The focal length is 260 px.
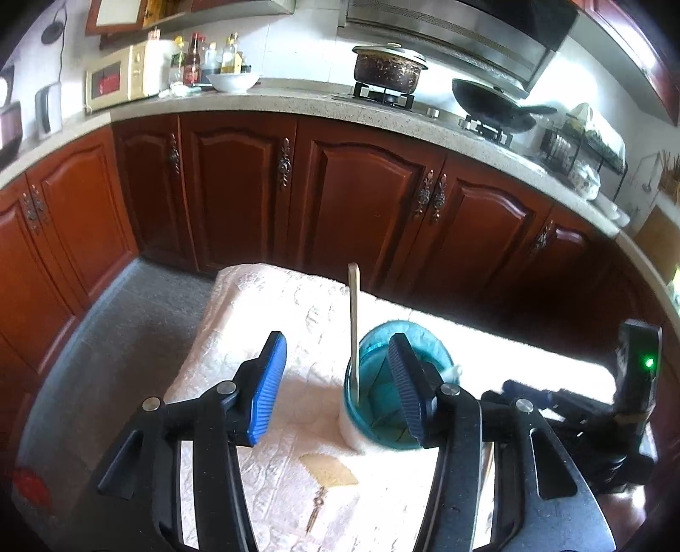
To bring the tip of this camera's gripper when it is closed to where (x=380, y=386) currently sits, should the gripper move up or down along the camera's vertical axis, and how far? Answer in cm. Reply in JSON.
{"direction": "down", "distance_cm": 8.1}

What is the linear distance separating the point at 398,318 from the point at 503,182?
21.25 inches

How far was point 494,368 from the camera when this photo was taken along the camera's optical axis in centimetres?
34.1

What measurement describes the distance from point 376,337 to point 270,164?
62.1 cm

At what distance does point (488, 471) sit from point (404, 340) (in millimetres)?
325

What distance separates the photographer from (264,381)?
86 millimetres

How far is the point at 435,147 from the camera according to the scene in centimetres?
57.2

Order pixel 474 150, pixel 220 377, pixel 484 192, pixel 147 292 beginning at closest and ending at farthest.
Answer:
pixel 220 377 < pixel 474 150 < pixel 484 192 < pixel 147 292

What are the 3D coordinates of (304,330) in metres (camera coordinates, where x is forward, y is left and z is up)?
(0.356, 0.044, -0.073)

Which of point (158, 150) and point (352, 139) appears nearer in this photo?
point (352, 139)

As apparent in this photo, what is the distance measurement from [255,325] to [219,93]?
0.69 meters

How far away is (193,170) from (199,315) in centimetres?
57.3

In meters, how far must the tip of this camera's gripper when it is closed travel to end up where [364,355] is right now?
0.12

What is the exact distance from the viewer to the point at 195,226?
2.855 ft

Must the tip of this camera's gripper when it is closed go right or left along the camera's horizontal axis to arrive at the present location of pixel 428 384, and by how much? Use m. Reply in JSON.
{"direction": "right", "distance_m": 0.033}

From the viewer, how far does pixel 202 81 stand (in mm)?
732

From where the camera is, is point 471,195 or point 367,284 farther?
point 367,284

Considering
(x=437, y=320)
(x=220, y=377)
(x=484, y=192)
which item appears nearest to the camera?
(x=220, y=377)

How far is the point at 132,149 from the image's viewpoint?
2.181 feet

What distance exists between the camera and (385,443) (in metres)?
0.18

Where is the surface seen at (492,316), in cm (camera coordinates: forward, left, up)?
(90.9, -62.7, -15.4)

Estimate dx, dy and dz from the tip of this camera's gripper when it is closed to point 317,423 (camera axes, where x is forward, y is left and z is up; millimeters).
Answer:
(154, 23, -144)

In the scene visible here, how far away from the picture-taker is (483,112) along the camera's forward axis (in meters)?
0.62

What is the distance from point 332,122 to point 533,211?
2.094 feet

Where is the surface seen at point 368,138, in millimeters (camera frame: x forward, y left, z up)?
(592, -82, 351)

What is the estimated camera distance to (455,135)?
52.5cm
